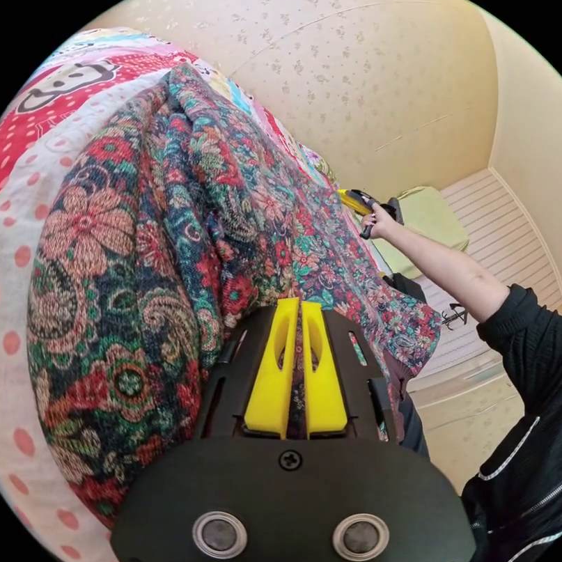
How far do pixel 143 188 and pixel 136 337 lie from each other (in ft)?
0.238

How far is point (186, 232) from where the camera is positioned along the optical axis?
0.321ft

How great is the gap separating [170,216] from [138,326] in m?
0.064

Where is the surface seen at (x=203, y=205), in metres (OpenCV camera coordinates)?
(-0.045, -0.044, 0.107)

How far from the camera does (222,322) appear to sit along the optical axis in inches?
3.86

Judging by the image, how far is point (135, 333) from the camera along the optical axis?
0.053 meters

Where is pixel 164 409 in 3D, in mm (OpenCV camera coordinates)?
(-41, 41, 51)

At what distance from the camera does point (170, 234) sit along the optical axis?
0.304 feet

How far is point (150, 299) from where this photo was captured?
0.068m

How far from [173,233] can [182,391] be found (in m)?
0.075

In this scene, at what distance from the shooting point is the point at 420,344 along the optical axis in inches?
12.64

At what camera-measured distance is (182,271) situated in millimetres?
93

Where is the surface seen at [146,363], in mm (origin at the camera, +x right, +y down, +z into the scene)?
(-45, 25, 52)

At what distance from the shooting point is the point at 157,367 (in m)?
0.055

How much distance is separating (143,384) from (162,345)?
15mm

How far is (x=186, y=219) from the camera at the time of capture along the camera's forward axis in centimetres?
9.9
